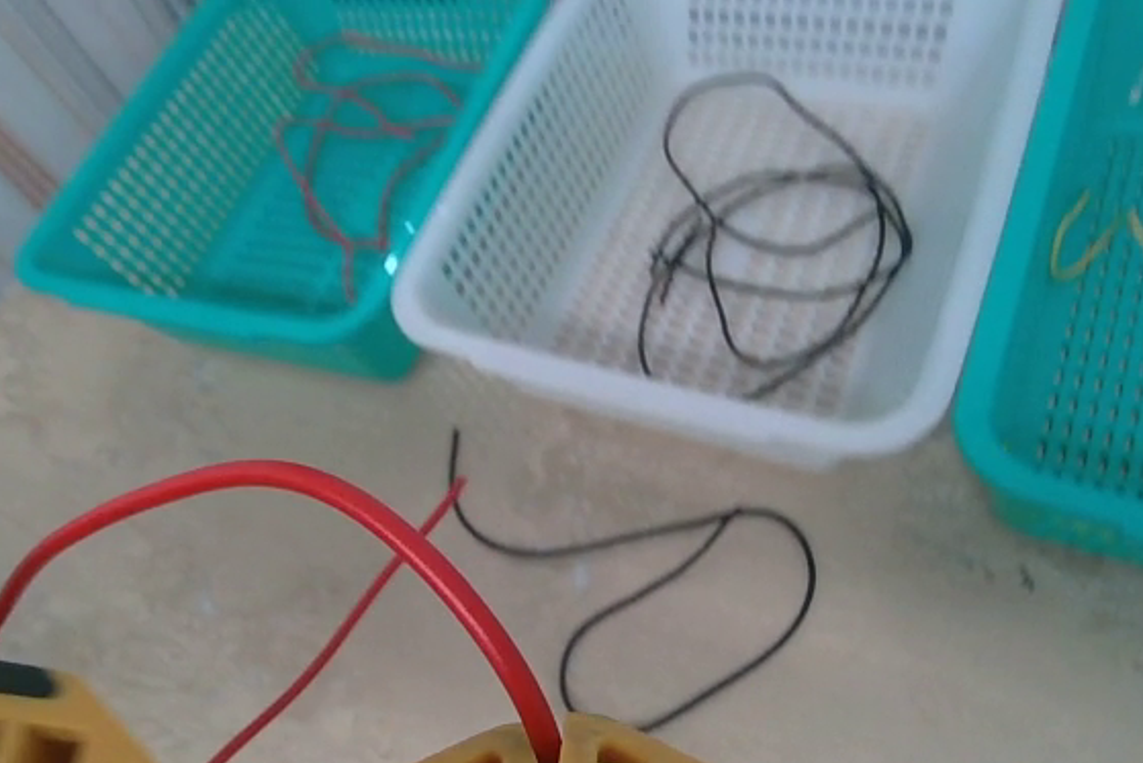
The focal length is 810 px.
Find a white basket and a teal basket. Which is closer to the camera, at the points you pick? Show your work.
White basket: pixel (524, 275), depth ≈ 48.0 cm
Teal basket: pixel (178, 230), depth ≈ 57.1 cm
Depths: 48.0 < 57.1
Answer: white basket
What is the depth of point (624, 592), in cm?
42.0
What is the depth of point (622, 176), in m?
0.538
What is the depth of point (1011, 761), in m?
0.347
